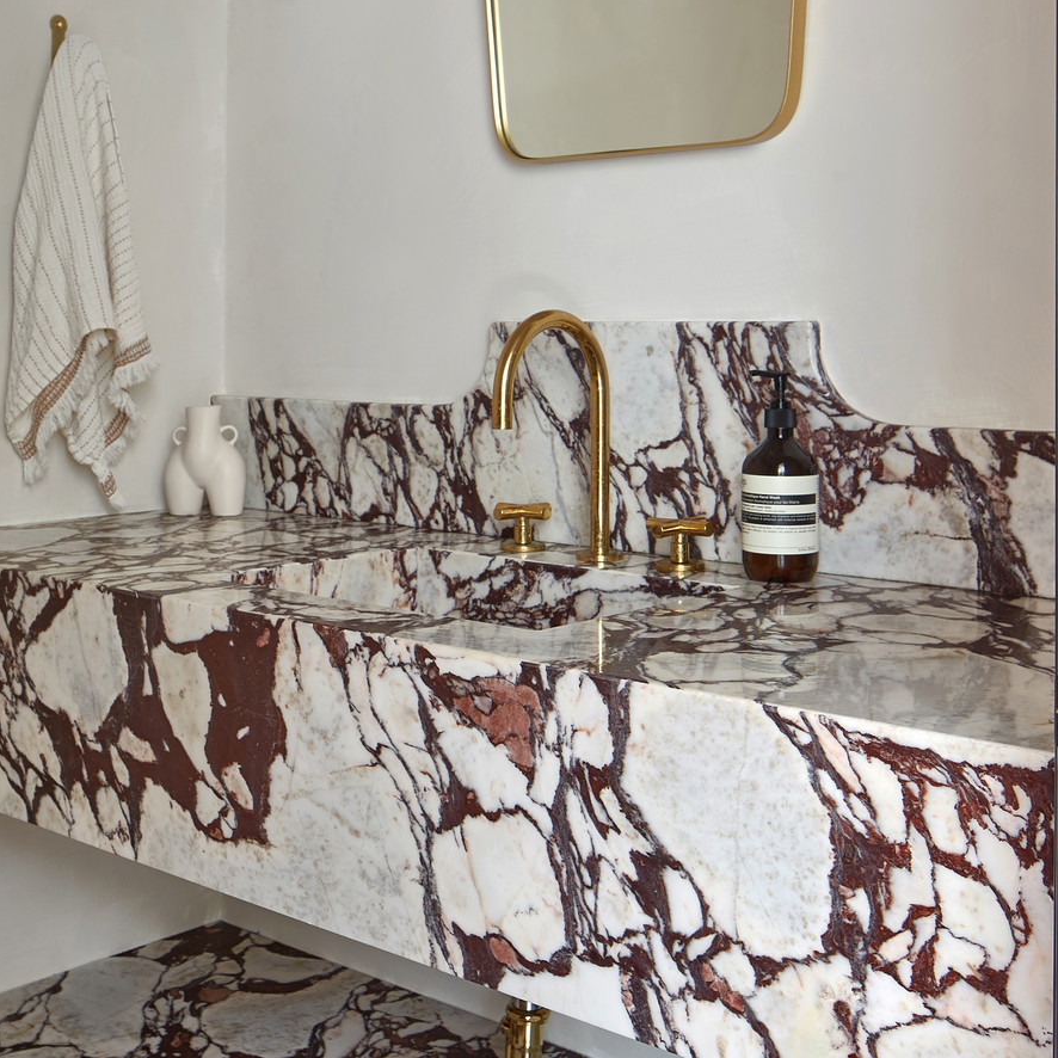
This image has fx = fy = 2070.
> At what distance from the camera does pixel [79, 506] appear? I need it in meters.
2.50 m
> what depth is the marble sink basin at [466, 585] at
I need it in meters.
2.24 m
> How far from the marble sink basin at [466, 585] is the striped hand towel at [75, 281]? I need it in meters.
0.58 m
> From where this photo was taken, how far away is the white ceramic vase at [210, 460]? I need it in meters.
2.51 m
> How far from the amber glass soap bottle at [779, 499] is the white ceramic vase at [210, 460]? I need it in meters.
0.77 m
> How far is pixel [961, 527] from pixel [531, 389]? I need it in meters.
0.52 m
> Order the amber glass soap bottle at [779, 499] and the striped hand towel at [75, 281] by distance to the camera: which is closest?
the amber glass soap bottle
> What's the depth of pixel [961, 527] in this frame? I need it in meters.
2.00 m
